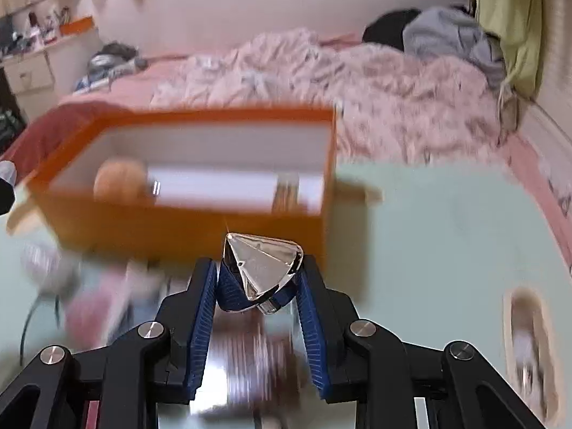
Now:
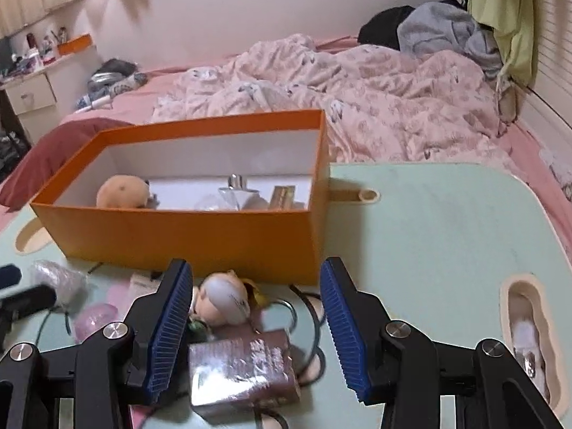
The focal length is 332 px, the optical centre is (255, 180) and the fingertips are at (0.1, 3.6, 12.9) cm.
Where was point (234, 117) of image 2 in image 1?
[236, 108]
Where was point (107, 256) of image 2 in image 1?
[102, 242]
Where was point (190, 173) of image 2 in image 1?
[189, 161]
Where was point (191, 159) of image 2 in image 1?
[190, 147]
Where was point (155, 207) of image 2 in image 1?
[154, 194]
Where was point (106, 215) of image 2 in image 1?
[103, 200]
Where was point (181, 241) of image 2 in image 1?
[180, 231]
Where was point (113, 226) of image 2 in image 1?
[110, 212]
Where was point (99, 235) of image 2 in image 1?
[95, 220]
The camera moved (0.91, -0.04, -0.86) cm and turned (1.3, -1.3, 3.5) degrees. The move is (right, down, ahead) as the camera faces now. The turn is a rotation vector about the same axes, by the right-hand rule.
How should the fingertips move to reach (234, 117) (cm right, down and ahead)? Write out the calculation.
In image 1: (236, 108)
Lens distortion: small
Without the rotation = (236, 108) rotated by (-1.3, 1.3, -3.5) degrees = (240, 117)
Disparity in x = 240 - 234 = 6 px, too small to triangulate
Depth by eye ≈ 28.7 cm
Right of the camera ≈ -1.8 cm
Down from the camera ≈ -5.6 cm
From the fingertips = (right, down, depth) - fingertips = (-1.8, -5.6, 28.7) - (0.1, 3.6, 12.9) = (-1.9, -9.2, 15.8) cm
Between the fingers? no
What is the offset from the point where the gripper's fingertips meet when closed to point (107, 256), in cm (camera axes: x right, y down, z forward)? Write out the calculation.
In image 1: (102, 242)
Lens distortion: too large to triangulate
Depth by eye ≈ 24.7 cm
Right of the camera ≈ -12.1 cm
Down from the camera ≈ 6.2 cm
From the fingertips = (right, down, depth) - fingertips = (-12.1, 6.2, 24.7) - (0.1, 3.6, 12.9) = (-12.2, 2.6, 11.8) cm
Between the fingers? no
